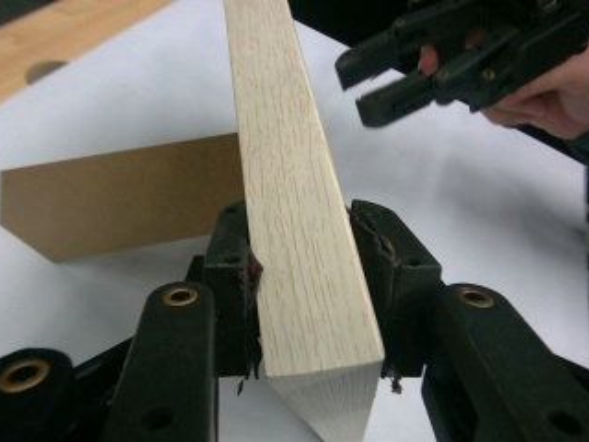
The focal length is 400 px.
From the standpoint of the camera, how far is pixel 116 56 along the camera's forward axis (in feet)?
1.208

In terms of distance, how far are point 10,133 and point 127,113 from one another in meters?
0.089

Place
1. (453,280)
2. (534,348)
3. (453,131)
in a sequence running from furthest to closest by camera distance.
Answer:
(453,131), (453,280), (534,348)

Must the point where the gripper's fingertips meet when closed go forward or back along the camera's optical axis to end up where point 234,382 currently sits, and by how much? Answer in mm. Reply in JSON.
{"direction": "forward", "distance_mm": 119}

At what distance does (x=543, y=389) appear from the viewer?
0.177ft

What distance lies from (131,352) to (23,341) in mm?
204

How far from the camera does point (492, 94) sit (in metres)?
0.226

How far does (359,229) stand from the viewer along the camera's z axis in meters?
0.097

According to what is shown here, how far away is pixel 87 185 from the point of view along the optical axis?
7.81 inches

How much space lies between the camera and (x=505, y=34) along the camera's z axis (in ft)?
0.731

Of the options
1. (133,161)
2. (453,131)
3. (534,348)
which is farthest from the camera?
(453,131)

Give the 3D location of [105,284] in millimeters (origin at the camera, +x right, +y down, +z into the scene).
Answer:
(-118, 40, 242)

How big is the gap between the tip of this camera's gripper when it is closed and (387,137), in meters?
0.326

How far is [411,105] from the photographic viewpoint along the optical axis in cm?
23.8

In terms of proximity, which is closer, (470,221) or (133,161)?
(133,161)

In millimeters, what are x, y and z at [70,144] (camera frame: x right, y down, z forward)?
(-172, -59, 296)

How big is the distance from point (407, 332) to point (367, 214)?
0.030 metres

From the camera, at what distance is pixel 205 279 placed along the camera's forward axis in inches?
3.03

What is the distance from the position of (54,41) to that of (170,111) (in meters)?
0.160

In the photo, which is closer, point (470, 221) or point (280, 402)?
point (280, 402)

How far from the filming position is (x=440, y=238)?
0.351m

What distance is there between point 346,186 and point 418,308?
0.278m

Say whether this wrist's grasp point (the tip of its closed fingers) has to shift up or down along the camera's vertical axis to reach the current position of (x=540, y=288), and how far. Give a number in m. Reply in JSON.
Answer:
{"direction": "down", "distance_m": 0.050}

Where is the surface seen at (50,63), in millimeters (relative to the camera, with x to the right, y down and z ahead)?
(-233, -150, 364)

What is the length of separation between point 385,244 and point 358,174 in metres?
0.287

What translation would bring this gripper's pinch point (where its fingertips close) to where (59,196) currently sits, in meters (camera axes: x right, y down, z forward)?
(-0.124, -0.021, 0.086)

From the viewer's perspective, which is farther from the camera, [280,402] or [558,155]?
[558,155]
